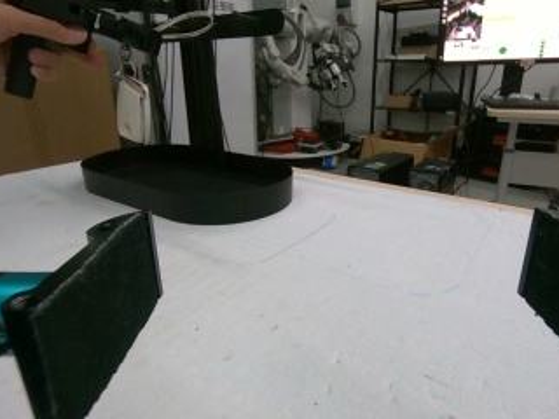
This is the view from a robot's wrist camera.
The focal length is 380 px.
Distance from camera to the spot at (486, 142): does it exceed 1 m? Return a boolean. true
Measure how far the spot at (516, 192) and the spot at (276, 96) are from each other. 1.93 m
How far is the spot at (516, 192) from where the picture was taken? 1.91 m
